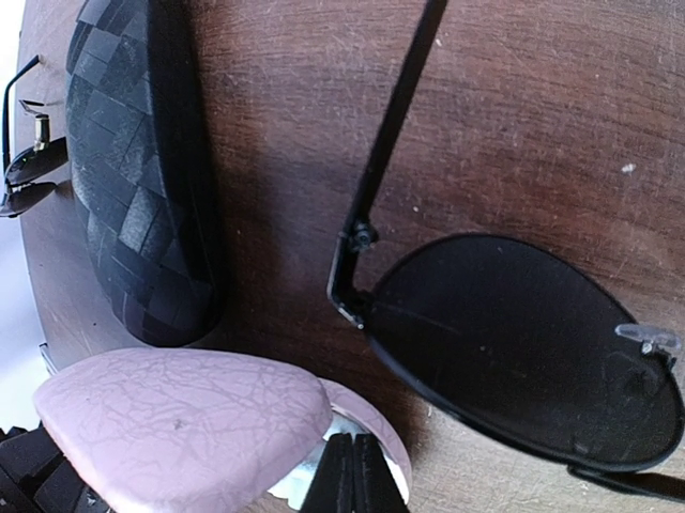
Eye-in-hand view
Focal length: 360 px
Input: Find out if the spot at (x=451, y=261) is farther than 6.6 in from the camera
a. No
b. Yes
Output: a
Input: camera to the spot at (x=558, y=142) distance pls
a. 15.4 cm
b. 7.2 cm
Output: b
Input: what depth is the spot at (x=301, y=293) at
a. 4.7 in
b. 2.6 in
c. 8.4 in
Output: a
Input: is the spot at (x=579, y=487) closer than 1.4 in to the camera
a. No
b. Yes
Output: a
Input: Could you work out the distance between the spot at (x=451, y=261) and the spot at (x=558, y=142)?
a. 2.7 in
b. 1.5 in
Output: b
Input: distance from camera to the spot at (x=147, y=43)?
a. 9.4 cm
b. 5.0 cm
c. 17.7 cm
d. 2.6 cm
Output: a
